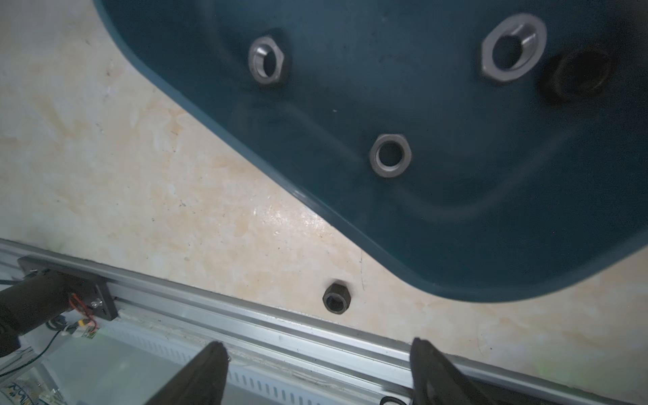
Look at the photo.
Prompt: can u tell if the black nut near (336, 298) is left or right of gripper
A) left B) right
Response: B)

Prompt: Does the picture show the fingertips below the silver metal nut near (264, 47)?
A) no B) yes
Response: B)

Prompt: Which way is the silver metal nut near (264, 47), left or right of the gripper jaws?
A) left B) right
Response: A)

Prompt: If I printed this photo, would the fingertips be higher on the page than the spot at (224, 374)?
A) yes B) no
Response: A)

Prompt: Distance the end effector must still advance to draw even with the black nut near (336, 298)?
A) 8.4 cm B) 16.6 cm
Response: A)

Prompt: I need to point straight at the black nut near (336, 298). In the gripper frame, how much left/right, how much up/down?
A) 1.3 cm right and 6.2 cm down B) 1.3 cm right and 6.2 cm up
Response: A)

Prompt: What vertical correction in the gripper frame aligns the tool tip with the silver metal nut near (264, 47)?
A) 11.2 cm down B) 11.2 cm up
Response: B)

